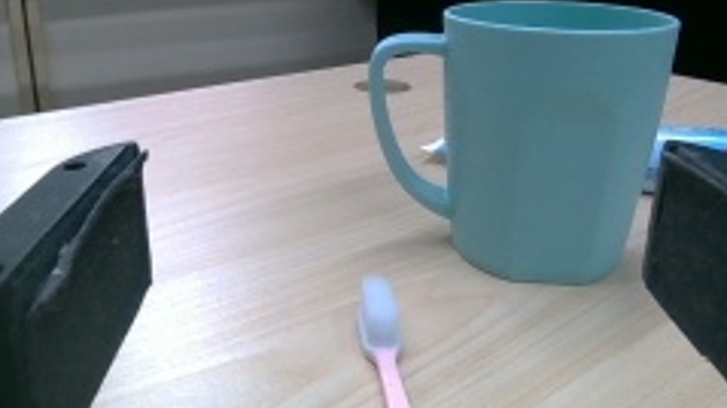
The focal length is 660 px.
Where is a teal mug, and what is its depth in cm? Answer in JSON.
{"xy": [558, 68], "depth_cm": 22.2}
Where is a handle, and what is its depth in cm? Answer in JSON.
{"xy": [406, 44], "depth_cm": 26.0}
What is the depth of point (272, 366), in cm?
21.1
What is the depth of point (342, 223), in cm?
31.1
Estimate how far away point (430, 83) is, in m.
0.575
